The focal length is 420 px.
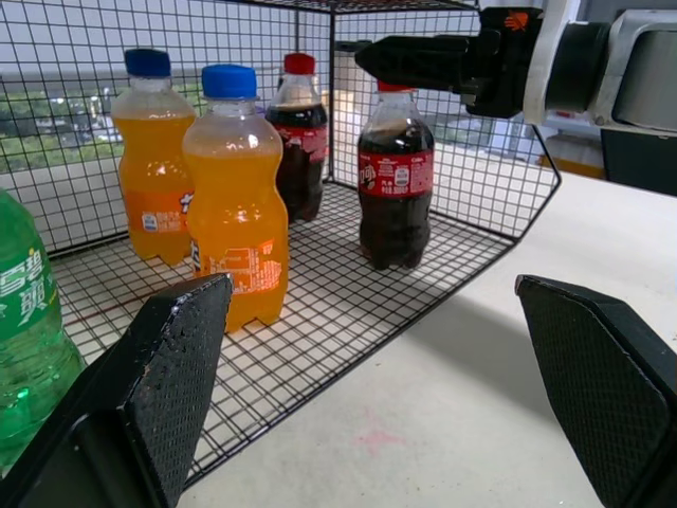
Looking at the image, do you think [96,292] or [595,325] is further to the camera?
[96,292]

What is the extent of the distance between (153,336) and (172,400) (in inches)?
0.46

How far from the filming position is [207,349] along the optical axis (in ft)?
0.277

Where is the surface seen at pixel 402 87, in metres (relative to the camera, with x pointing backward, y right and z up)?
(-0.287, 0.044, 0.117)

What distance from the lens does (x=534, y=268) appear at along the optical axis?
370 millimetres

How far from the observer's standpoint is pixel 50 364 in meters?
0.184

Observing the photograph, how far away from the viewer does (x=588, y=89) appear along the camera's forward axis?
22.3 centimetres

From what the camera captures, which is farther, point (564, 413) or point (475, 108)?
point (475, 108)

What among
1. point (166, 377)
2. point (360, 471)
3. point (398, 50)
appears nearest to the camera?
point (166, 377)

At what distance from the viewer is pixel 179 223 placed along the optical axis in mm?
317

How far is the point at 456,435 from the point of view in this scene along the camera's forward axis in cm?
21.2

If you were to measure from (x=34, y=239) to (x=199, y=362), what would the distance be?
134 mm

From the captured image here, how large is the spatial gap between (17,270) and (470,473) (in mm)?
211

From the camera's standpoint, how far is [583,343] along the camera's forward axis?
0.249 feet

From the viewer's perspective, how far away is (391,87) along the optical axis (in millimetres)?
288

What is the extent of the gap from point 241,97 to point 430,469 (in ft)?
0.699

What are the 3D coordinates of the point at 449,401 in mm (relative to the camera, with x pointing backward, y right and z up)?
(-231, 61, -81)

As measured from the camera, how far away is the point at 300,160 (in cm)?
39.0

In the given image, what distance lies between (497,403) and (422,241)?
15.3 centimetres

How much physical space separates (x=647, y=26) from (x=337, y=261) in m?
0.253

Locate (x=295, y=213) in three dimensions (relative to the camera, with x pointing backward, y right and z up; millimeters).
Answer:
(-417, -44, 43)

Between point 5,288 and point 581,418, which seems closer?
point 581,418

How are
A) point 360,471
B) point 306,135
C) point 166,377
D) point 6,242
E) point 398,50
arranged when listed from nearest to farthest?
point 166,377 < point 6,242 < point 360,471 < point 398,50 < point 306,135
